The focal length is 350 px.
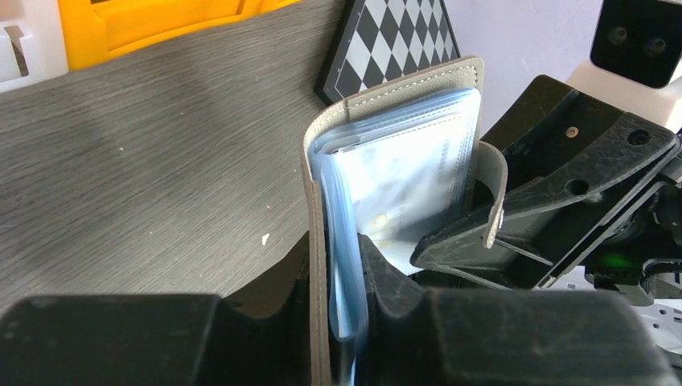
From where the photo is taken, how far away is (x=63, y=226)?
17.6cm

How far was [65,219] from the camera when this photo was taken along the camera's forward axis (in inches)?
6.96

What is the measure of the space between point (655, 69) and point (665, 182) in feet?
0.182

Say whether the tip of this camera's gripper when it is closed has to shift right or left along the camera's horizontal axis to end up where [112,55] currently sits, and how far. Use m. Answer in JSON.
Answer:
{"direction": "left", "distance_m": 0.103}

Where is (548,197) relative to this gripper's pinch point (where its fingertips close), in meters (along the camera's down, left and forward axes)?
(-0.017, -0.096, 0.005)

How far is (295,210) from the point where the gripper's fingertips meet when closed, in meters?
0.178

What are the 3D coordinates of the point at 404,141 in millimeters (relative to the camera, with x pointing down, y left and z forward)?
(-20, -24, 132)

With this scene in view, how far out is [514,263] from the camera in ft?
0.611

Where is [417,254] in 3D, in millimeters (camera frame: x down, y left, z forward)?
(27, -33, 152)

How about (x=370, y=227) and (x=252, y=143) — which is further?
(x=252, y=143)

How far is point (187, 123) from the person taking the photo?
0.750 feet

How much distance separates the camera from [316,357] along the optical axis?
73 mm

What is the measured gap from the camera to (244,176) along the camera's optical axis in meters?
0.271

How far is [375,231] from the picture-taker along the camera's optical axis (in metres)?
0.153

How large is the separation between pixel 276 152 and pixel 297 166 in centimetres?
3.1

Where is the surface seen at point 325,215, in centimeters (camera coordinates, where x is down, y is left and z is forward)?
(0.6, 0.5, 10.5)

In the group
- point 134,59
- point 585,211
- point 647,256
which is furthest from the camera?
point 647,256

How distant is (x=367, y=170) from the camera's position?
132 mm

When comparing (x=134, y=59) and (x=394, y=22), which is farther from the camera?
(x=394, y=22)

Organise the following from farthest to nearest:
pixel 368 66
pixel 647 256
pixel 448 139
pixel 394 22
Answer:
pixel 394 22 → pixel 368 66 → pixel 647 256 → pixel 448 139

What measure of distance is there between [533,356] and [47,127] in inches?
8.54

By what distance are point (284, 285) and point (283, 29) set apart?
0.875 ft

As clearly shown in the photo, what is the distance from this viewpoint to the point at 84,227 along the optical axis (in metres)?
0.184

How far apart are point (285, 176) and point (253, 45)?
11.0cm

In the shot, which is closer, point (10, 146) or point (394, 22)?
point (10, 146)

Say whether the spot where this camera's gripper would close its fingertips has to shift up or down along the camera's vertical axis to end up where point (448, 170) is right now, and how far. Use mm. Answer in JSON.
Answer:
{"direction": "up", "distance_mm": 29}

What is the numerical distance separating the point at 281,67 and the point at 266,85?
0.080ft
